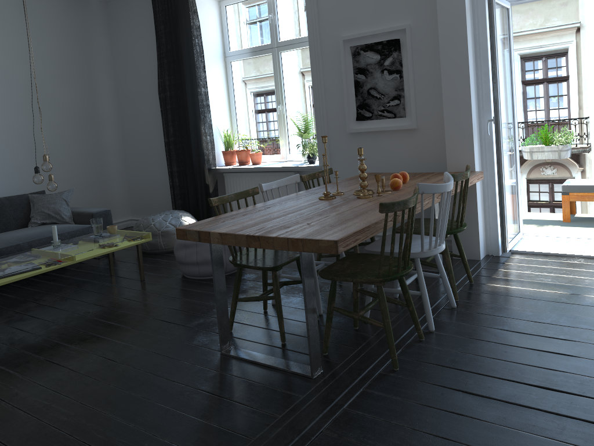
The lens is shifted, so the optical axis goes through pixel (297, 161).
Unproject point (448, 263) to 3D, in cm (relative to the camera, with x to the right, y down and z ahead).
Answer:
(98, 65, 329)

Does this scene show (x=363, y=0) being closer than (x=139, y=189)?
Yes

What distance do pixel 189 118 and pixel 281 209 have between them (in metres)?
3.09

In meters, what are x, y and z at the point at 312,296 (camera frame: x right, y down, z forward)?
(0.07, 0.65, 2.46)

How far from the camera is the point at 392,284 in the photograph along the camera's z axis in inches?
145

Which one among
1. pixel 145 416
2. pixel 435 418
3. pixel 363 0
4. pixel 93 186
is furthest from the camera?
pixel 93 186

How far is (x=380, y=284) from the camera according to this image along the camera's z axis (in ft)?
8.21

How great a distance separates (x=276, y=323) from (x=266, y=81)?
3.40 m

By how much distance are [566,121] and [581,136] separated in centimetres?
75

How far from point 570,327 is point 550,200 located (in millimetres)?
9860

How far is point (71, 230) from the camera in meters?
4.99

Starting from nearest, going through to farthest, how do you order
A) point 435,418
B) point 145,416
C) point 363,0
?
point 435,418 < point 145,416 < point 363,0

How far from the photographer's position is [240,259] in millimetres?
3034

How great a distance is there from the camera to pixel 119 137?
6806mm

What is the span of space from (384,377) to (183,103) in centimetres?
423

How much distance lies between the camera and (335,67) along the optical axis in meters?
4.83

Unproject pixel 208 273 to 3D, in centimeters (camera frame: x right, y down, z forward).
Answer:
(-73, 92, 420)

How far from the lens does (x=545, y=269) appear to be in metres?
3.71

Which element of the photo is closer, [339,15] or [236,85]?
[339,15]

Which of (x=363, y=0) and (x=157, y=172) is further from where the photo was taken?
(x=157, y=172)

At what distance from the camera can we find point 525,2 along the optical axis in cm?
430

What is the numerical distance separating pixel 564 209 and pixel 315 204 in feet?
10.4

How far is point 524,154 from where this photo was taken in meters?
5.46
